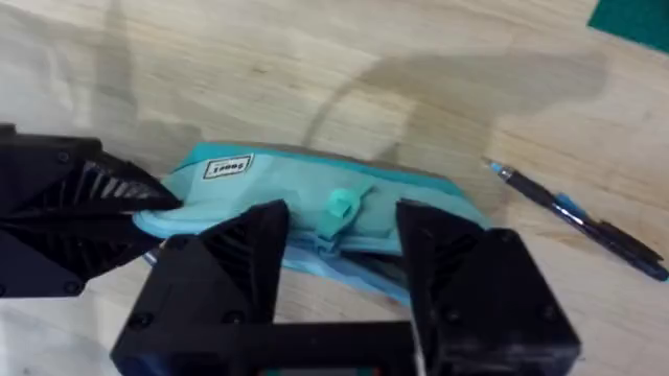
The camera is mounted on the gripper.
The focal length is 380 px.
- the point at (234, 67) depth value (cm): 29.5
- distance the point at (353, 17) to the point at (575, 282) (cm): 25.3
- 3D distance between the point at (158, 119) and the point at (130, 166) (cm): 9.4
